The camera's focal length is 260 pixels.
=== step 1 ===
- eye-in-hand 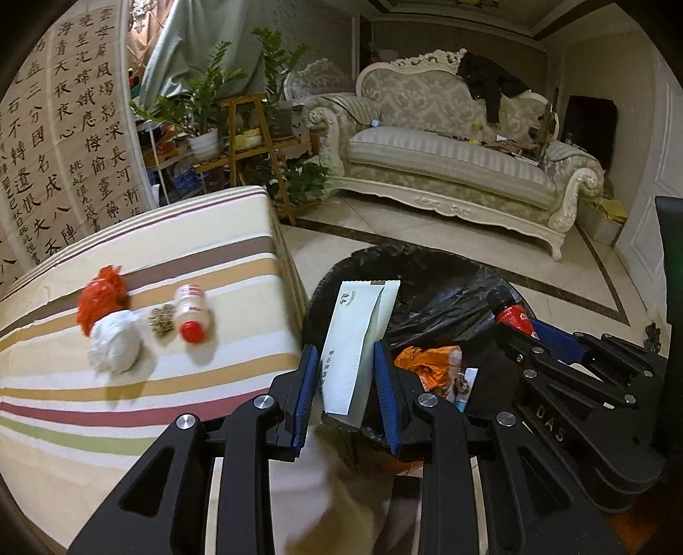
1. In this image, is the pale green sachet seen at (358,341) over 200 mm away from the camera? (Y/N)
N
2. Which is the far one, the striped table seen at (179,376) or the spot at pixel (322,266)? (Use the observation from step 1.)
The more distant is the spot at pixel (322,266).
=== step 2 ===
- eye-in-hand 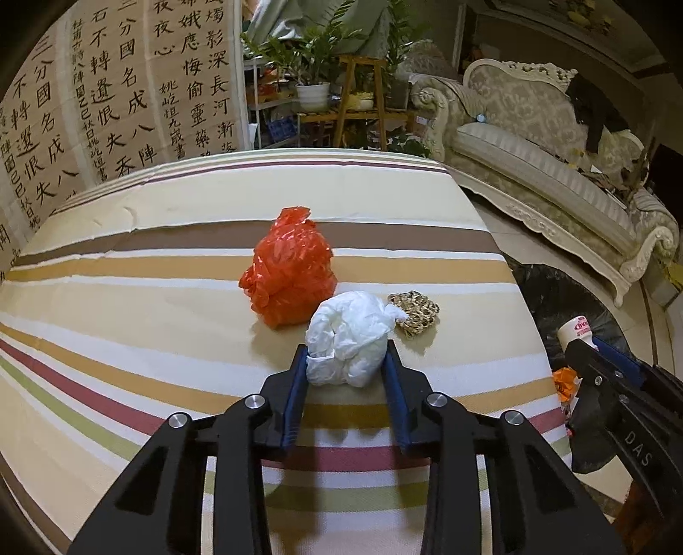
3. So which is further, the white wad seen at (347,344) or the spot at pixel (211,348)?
I think the spot at pixel (211,348).
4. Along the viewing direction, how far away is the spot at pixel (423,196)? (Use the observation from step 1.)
I'd estimate 1418 mm.
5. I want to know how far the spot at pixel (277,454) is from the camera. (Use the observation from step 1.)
65 mm.
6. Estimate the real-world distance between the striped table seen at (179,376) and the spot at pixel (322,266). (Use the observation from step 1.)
Roughly 1081 mm in a straight line.
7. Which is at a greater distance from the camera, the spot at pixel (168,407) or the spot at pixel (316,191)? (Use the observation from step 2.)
The spot at pixel (316,191) is further.
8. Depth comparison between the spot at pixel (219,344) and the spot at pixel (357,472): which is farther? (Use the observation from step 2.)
The more distant is the spot at pixel (219,344).
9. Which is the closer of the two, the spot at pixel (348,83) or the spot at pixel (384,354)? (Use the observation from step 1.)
That's the spot at pixel (384,354).
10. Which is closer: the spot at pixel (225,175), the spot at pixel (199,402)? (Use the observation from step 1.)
The spot at pixel (199,402) is closest.
